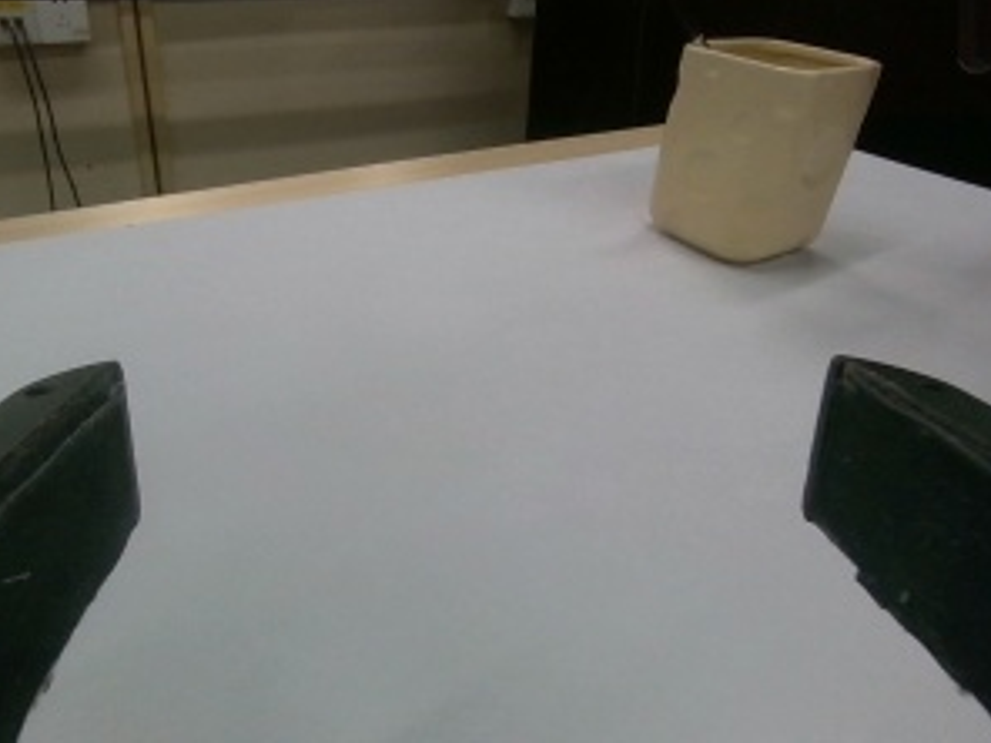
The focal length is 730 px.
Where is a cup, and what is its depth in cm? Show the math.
Location: (771, 102)
Edge pixels: (668, 127), (840, 170)
Apparent size = √((840 - 668)² + (170 - 127)²) = 177 px
Real size ≈ 9.4 cm
Depth = focal length · real size / apparent size = 730 · 9.4 / 177 = 38.8 cm
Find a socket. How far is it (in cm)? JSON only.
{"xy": [61, 31], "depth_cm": 126.7}
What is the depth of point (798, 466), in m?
0.265
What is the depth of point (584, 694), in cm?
18.6
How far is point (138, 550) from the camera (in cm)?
21.9
